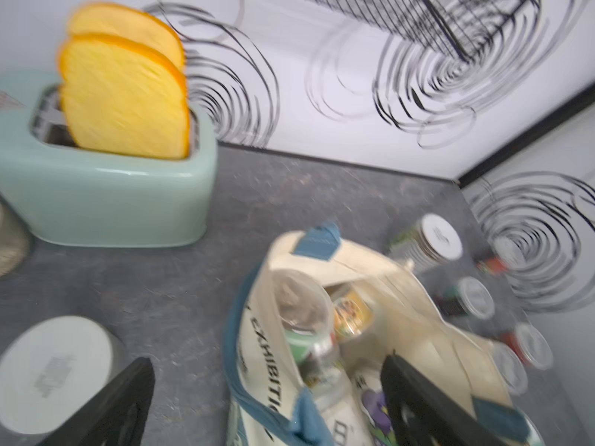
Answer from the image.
How far past the fingertips, in the pointing direction, is the canvas bag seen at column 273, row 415? Give it in cm. 3.8 cm
Which way in the onboard image, up or down, gets the tool pointing at the canvas bag? Down
